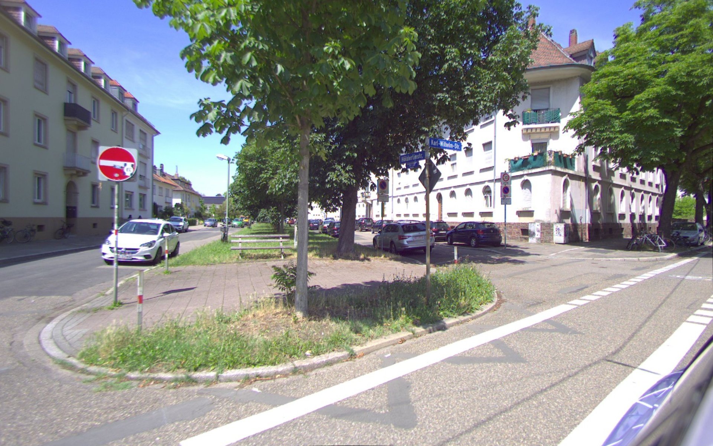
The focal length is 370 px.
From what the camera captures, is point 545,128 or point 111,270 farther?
point 545,128

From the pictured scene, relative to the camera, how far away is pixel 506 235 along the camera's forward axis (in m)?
23.9

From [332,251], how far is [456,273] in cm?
713

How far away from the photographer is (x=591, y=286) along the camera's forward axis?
28.1 feet

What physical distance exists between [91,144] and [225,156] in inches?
660

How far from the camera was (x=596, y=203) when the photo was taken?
24.8 meters

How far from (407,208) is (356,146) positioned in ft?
97.8

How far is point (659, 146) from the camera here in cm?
1577

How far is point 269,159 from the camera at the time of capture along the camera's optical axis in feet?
70.4

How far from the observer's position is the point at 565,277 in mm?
10003

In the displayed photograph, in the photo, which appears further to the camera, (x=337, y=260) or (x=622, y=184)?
(x=622, y=184)

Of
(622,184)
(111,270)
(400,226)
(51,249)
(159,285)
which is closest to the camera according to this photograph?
(159,285)

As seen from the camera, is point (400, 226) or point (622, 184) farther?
point (622, 184)

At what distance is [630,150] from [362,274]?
1485cm

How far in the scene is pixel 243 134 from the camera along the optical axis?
5031 mm

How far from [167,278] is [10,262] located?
9.19 metres

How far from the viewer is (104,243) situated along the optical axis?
1219cm

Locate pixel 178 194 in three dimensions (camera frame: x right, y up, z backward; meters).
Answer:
(-34.74, 4.74, -74.13)

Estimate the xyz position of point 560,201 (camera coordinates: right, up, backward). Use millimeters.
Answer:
(11641, 941, -20554)

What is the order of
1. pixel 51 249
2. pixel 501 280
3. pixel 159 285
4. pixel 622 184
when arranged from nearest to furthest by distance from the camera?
pixel 159 285, pixel 501 280, pixel 51 249, pixel 622 184

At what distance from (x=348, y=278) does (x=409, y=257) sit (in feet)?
18.9

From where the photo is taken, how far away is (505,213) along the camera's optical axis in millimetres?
23944

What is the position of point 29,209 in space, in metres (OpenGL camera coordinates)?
(-18.32, 0.50, -20.98)
